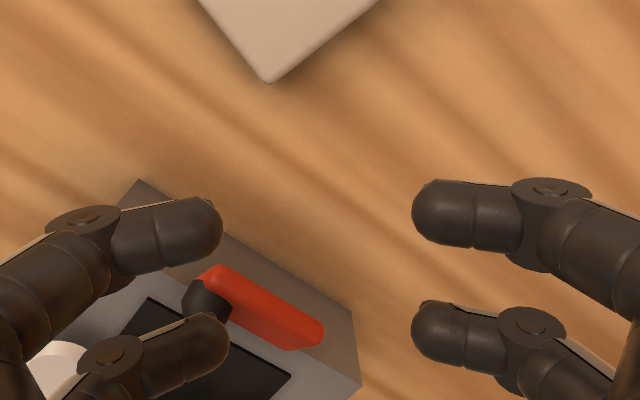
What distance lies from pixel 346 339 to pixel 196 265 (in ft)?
0.275

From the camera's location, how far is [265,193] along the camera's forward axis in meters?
0.220

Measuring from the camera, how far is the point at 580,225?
0.086 meters

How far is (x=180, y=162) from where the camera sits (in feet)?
0.696

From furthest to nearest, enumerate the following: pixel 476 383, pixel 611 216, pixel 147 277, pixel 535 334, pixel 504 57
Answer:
pixel 476 383, pixel 504 57, pixel 147 277, pixel 535 334, pixel 611 216

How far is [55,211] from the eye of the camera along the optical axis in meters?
0.221

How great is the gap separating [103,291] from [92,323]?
10.1 cm

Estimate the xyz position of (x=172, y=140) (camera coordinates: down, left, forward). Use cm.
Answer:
(-2.7, 6.7, 20.7)

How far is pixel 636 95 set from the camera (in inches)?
8.12

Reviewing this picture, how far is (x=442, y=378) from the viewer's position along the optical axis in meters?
0.277

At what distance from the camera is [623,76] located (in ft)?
0.664

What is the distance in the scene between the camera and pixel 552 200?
0.094 m

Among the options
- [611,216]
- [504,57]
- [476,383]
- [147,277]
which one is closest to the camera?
[611,216]

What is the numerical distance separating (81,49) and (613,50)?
22.7 cm

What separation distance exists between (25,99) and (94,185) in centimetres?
4.6

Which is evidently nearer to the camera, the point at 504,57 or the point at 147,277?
the point at 147,277

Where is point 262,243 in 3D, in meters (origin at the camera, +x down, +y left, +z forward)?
(0.022, 0.029, 0.232)

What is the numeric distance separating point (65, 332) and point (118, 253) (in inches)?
4.40

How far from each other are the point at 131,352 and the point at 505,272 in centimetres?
19.7

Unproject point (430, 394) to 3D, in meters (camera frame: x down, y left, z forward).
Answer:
(0.121, -0.069, 0.283)

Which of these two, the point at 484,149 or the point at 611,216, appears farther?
the point at 484,149

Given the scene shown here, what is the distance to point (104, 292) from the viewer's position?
0.101m

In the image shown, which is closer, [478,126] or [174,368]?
[174,368]
